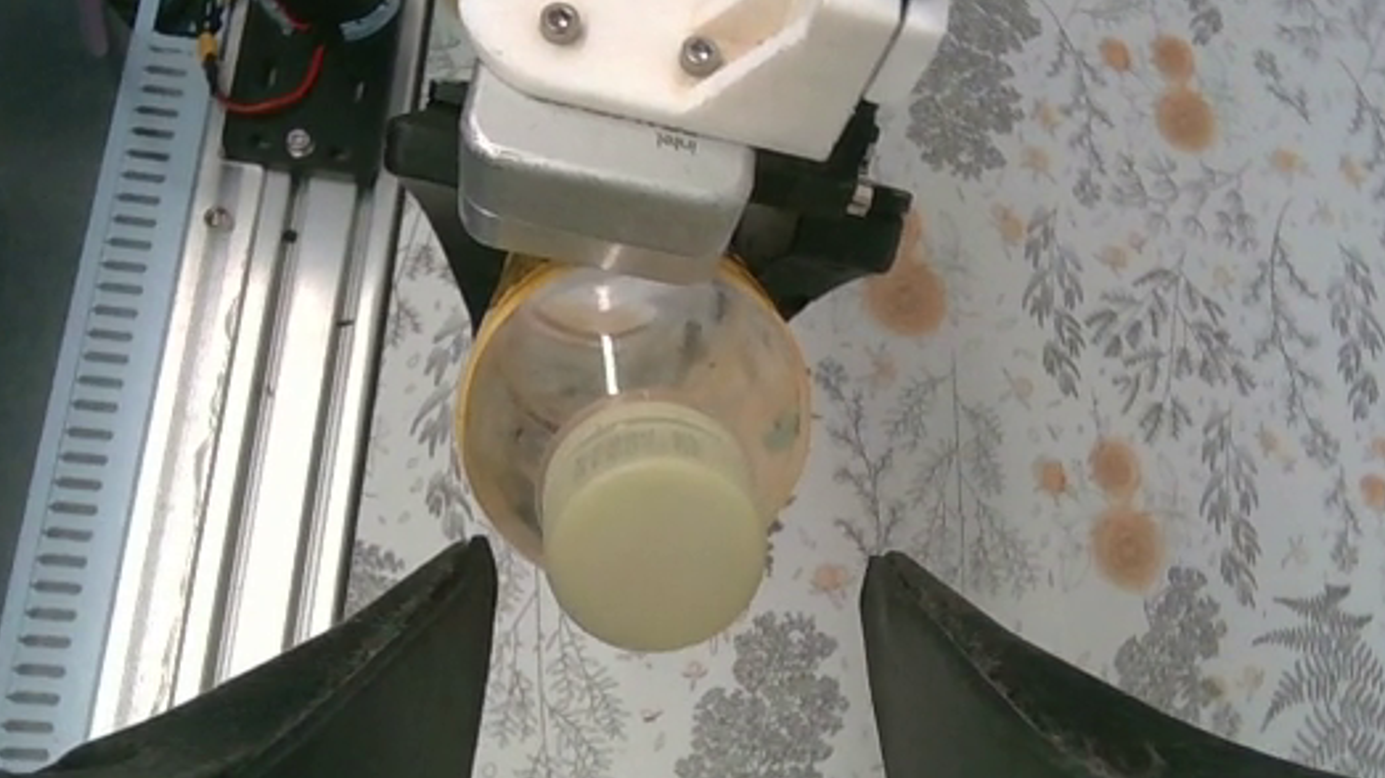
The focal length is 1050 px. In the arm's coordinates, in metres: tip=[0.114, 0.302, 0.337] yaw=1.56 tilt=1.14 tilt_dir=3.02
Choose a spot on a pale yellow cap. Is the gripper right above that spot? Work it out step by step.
Pale yellow cap: at (650, 509)
Where the gripper would land: (676, 571)
Gap right in the picture ≈ -0.007 m
Gap up in the picture ≈ 0.006 m
Picture right, in the arm's axes = (cos(yaw), sin(yaw)) = (cos(1.56), sin(1.56)) = (0.011, 1.000)
Picture up, in the arm's axes = (-sin(yaw), cos(yaw)) = (-1.000, 0.011)
Move = gap right × picture right + gap up × picture up = -0.007 × (0.011, 1.000) + 0.006 × (-1.000, 0.011) = (-0.006, -0.007) m
Target = tip + move = (0.114, 0.302) + (-0.006, -0.007) = (0.108, 0.295) m
Length of the move = √((-0.006)² + (-0.007)²) = 0.009 m
Lined up (within 0.02 m)? 0.009 < 0.02, so yes
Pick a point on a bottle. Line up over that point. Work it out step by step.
Bottle: at (634, 416)
Where the gripper would land: (676, 571)
Gap right in the picture ≈ -0.008 m
Gap up in the picture ≈ 0.020 m
Picture right, in the arm's axes = (cos(yaw), sin(yaw)) = (cos(1.56), sin(1.56)) = (0.011, 1.000)
Picture up, in the arm's axes = (-sin(yaw), cos(yaw)) = (-1.000, 0.011)
Move = gap right × picture right + gap up × picture up = -0.008 × (0.011, 1.000) + 0.020 × (-1.000, 0.011) = (-0.020, -0.008) m
Target = tip + move = (0.114, 0.302) + (-0.020, -0.008) = (0.094, 0.294) m
Length of the move = √((-0.020)² + (-0.008)²) = 0.022 m
Lined up already (within 0.02 m)? 0.022 ≥ 0.02, so no
